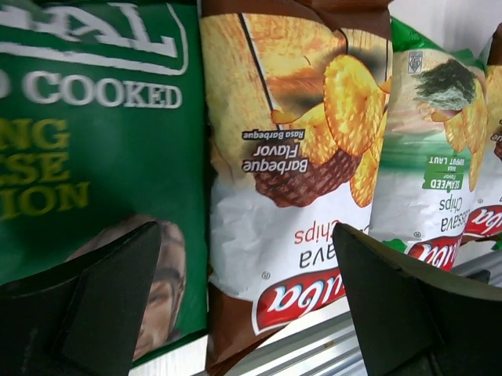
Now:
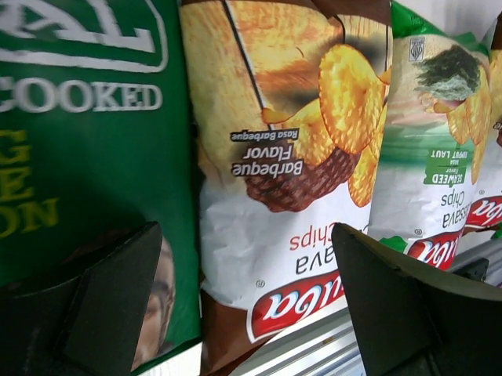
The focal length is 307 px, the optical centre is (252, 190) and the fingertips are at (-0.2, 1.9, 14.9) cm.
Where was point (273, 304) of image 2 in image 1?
[277, 296]
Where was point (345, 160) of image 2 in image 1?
[347, 161]
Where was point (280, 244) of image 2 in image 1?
[285, 238]
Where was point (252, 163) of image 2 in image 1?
[261, 160]
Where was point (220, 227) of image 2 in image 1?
[229, 221]
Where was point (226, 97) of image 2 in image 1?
[239, 99]
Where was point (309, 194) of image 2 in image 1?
[313, 191]
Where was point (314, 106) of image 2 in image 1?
[318, 109]
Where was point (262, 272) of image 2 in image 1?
[268, 265]
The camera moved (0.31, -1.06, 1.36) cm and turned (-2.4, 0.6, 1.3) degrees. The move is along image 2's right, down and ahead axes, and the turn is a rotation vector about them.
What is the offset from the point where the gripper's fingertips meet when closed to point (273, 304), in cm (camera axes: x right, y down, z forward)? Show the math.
In image 1: (277, 296)
Lens distortion: small
Without the rotation = (277, 296) rotated by (2.4, -0.6, -1.3) degrees = (276, 281)
Parallax in y = 281 - 304 = -23 px
Pixels from centre = 281 - 190 = 91 px
Depth = (focal length * move down - pixels from centre * move ahead) / parallax = (307 * (-1.06) - 91 * 1.36) / (-23) = (-325.42 - 123.76) / (-23) = -449.18 / (-23) = 19.5 cm
Right of the camera = (x - centre x) * depth / focal length = (273 - 252) * 19.5 / 307 = 1.3 cm
Down from the camera = (y - centre y) * depth / focal length = (304 - 190) * 19.5 / 307 = 7.2 cm
Offset = (right, down, depth) - fingertips = (1.3, 7.2, 19.5) - (-0.2, 1.9, 14.9) = (1.5, 5.3, 4.6) cm
Between the fingers? no
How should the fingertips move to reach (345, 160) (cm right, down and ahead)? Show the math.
In image 1: (347, 161)
Lens distortion: small
Without the rotation = (347, 161) rotated by (2.4, -0.6, -1.3) degrees = (343, 146)
Parallax in y = 146 - 160 = -14 px
Pixels from centre = 146 - 190 = -44 px
Depth = (focal length * move down - pixels from centre * move ahead) / parallax = (307 * (-1.06) - (-44) * 1.36) / (-14) = (-325.42 - (-59.84)) / (-14) = -265.58 / (-14) = 19.0 cm
Right of the camera = (x - centre x) * depth / focal length = (345 - 252) * 19.0 / 307 = 5.8 cm
Down from the camera = (y - centre y) * depth / focal length = (160 - 190) * 19.0 / 307 = -1.9 cm
Offset = (right, down, depth) - fingertips = (5.8, -1.9, 19.0) - (-0.2, 1.9, 14.9) = (6.0, -3.8, 4.1) cm
Between the fingers? no
